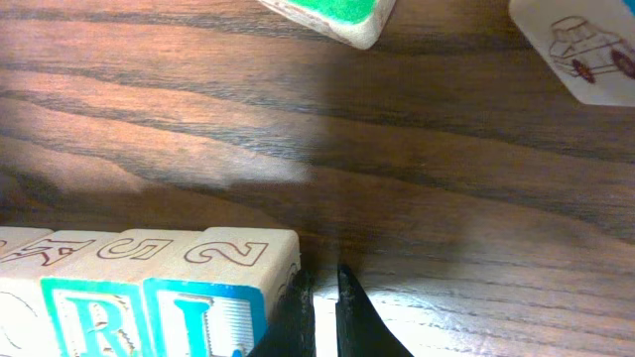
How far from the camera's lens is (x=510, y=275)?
8.7 cm

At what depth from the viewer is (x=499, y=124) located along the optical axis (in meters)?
0.078

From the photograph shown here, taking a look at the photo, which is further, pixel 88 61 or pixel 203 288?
pixel 88 61

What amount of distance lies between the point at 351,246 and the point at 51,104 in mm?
105

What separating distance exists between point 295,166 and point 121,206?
6.2 cm

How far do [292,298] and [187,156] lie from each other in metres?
0.053

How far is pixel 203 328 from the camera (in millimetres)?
75

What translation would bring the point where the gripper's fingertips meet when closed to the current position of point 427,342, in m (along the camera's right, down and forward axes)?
(0.034, 0.015, 0.002)

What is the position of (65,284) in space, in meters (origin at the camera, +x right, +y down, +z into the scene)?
(-0.061, 0.026, 0.079)

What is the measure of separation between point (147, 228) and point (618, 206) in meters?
0.133

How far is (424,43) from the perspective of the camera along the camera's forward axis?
0.077 metres

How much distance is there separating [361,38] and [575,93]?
50 millimetres

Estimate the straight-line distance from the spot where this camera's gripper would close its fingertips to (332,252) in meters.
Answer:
0.014

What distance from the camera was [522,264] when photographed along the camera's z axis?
8.6 cm

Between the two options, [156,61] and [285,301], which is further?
[156,61]

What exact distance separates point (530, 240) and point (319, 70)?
0.232 ft

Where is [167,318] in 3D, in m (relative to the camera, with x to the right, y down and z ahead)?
(-0.035, 0.034, 0.076)

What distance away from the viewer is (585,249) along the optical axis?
8.1 cm

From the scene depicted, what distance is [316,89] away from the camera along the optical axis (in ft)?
0.279

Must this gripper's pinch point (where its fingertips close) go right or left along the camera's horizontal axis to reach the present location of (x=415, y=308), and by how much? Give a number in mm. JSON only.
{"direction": "right", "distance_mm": 30}

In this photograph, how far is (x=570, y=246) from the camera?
0.082m

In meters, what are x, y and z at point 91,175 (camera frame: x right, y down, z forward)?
(-0.074, -0.001, 0.106)

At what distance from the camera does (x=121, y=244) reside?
95 mm
